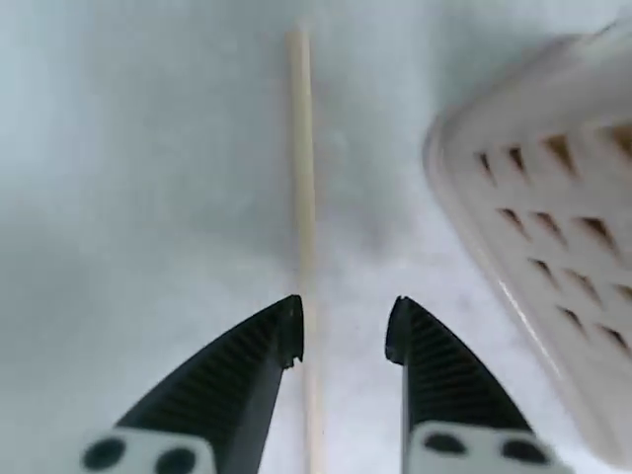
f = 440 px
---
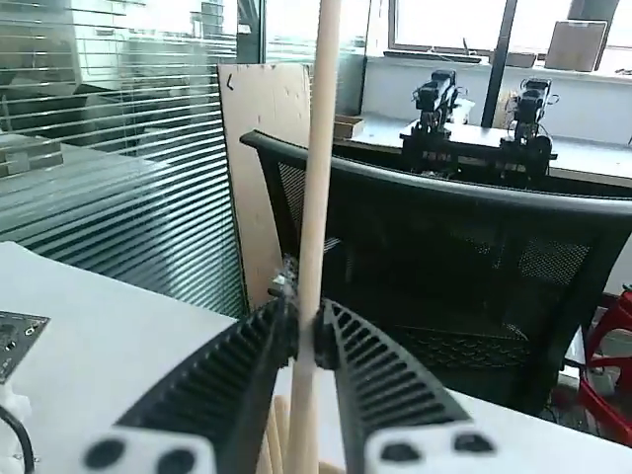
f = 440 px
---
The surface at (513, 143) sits 95.9cm from the camera.
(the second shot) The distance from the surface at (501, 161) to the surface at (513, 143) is 5.0cm.
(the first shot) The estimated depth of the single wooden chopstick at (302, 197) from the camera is 15.2cm.
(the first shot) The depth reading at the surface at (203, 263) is 15.1cm.
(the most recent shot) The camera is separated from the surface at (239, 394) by 9.3cm.
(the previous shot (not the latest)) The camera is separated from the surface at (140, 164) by 14.5cm.
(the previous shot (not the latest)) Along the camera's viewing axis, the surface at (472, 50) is 15.2cm out.
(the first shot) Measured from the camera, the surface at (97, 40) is 13.9cm away.
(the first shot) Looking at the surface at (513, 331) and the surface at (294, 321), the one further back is the surface at (513, 331).
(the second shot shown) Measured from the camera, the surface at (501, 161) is 99.7cm away.
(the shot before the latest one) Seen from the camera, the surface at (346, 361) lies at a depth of 15.9cm.
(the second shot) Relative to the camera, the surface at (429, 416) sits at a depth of 8.7cm.
